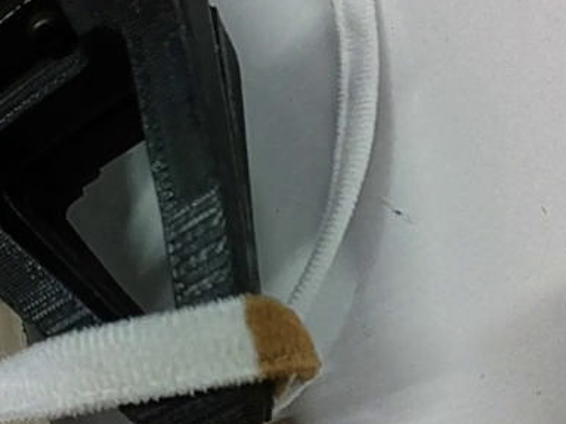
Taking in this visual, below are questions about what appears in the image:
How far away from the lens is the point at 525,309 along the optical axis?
9.8 centimetres

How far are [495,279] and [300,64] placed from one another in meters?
0.082

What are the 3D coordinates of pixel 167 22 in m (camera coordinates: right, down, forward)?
(-0.015, -0.026, 0.065)

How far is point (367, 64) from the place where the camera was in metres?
0.123

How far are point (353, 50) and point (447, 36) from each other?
0.087ft

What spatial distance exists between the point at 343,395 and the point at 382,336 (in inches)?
0.99

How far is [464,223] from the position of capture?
109mm

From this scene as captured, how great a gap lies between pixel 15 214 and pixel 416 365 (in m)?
0.098

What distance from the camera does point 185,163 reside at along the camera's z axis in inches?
2.60

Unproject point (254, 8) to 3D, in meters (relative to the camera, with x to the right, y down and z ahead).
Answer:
(-0.008, -0.067, 0.157)

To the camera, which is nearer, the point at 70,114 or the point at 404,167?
the point at 70,114

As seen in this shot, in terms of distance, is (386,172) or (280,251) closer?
(386,172)

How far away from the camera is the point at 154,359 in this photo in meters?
0.060

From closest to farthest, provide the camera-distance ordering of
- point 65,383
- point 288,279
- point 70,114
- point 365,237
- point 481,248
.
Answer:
point 65,383, point 70,114, point 481,248, point 365,237, point 288,279

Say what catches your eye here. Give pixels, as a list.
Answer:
- white tie string [104, 364]

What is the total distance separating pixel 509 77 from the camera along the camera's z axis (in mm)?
97

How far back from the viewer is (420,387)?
12.0 centimetres

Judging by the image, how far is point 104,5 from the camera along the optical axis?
6.5cm
